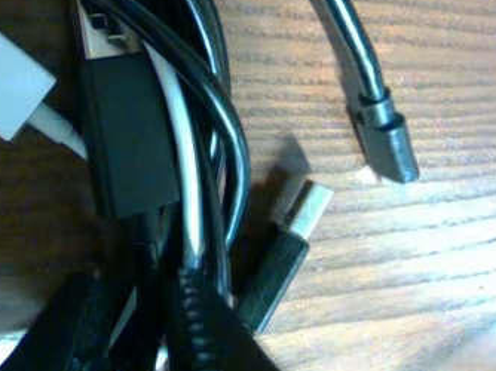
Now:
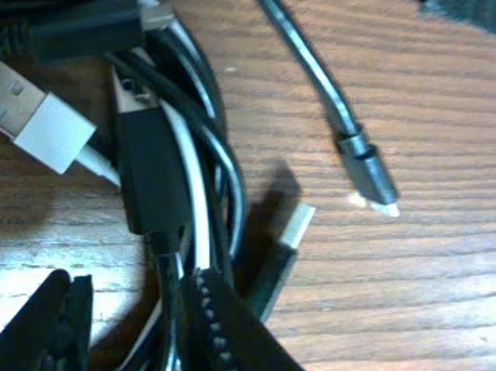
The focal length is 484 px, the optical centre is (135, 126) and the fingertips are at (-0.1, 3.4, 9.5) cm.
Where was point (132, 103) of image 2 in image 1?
[105, 46]
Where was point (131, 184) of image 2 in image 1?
[101, 156]
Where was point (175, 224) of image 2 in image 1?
[156, 205]
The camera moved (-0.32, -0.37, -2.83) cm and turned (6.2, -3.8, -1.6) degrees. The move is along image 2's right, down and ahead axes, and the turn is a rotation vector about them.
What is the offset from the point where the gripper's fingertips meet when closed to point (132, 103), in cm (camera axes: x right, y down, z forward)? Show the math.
Same point in image 1: (105, 46)
Lens distortion: small
Corrected for the turn = (105, 46) rotated by (-6.2, 3.8, 1.6) degrees = (139, 99)
Shift in x = 139 - 132 = 7 px, too small to triangulate
Depth by eye: about 10.8 cm
Right of the camera = (x - centre x) * depth / focal length = (132 - 135) * 10.8 / 484 = -0.1 cm
Down from the camera = (y - centre y) * depth / focal length = (103 - 126) * 10.8 / 484 = -0.5 cm
Offset = (right, down, depth) - fingertips = (-0.1, -0.5, 10.8) - (-0.1, 3.4, 9.5) = (0.0, -3.9, 1.3) cm
Would the fingertips close on that exact spot? no
